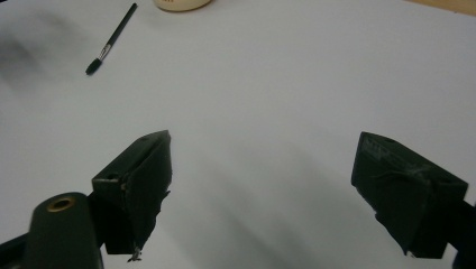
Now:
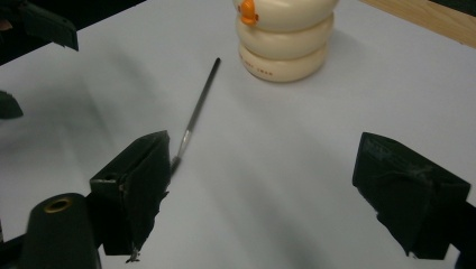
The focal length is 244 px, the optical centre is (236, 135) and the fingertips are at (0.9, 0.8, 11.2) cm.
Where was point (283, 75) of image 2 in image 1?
[184, 1]
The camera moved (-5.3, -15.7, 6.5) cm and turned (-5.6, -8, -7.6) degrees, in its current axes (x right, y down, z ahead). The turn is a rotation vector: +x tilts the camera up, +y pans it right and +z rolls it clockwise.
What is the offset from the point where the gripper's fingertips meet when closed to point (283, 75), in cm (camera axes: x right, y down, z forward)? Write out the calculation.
In image 1: (184, 1)
Lens distortion: small
With the camera's turn undone = (184, 1) rotated by (5.6, 8, 7.6) degrees = (237, -33)
Shift in y = -33 - 75 = -108 px
Pixels from centre = -33 - 135 = -168 px
Depth = (focal length * move down - pixels from centre * move ahead) / shift = (244 * (-15.7) - (-168) * 6.5) / (-108) = (-3830.8 - (-1092)) / (-108) = -2738.8 / (-108) = 25.4 cm
Right of the camera = (x - centre x) * depth / focal length = (283 - 236) * 25.4 / 244 = 4.9 cm
Down from the camera = (y - centre y) * depth / focal length = (75 - 135) * 25.4 / 244 = -6.2 cm
Offset = (right, down, depth) - fingertips = (4.9, -6.2, 25.4) - (0.9, 0.8, 11.2) = (4.0, -7.0, 14.2) cm
Would the fingertips close on that exact spot? no
